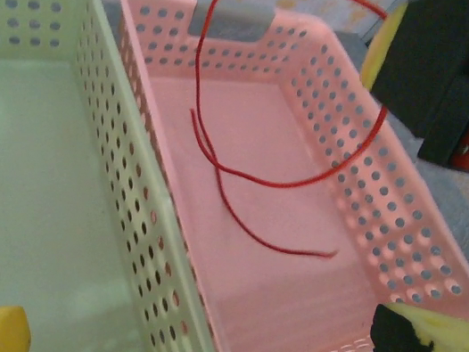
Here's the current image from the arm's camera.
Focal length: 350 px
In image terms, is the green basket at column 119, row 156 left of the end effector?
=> yes
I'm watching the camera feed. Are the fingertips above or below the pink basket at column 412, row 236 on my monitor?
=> below
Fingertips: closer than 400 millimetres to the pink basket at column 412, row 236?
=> yes
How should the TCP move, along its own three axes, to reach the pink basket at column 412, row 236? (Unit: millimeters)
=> right 173 millimetres, down 83 millimetres, forward 171 millimetres
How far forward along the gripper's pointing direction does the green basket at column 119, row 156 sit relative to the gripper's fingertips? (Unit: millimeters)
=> 144 millimetres
